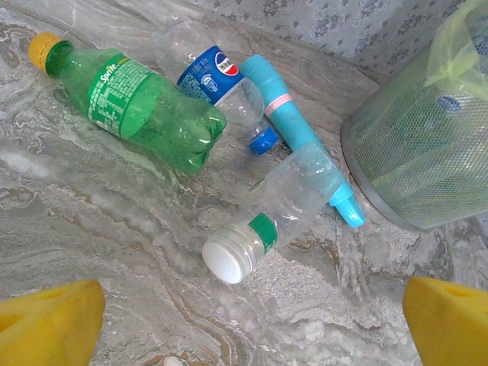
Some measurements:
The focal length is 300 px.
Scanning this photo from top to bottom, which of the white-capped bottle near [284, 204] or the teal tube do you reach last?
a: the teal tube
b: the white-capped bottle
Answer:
b
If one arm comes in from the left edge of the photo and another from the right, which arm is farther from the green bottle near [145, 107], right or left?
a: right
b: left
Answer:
a
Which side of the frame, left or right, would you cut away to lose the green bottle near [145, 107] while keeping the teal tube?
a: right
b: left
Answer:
b
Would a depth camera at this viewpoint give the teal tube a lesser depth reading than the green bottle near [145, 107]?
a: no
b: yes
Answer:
a
